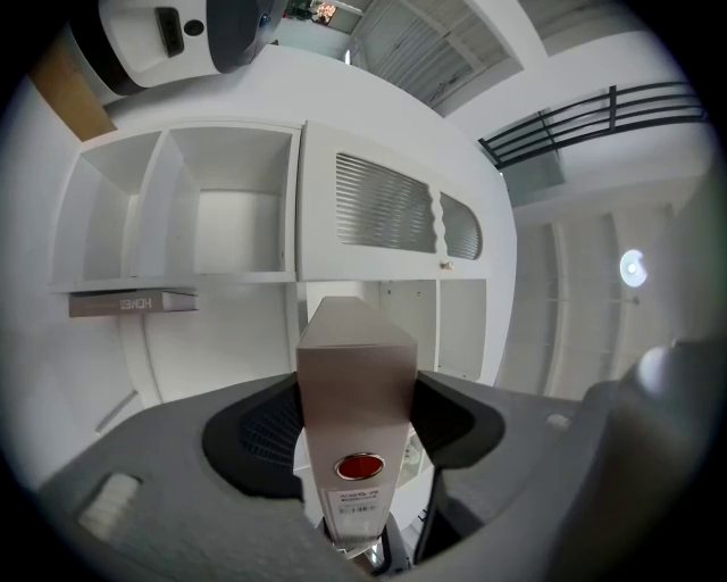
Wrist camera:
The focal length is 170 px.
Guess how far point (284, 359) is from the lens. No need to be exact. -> about 467 mm
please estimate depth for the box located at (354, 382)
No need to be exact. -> about 77 mm
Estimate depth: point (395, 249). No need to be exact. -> about 327 mm
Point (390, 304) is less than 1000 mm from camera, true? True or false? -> true
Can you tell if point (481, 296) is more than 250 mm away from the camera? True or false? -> true
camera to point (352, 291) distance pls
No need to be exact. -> about 577 mm
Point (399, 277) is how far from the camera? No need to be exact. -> about 331 mm
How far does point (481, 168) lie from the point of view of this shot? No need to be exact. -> about 1237 mm
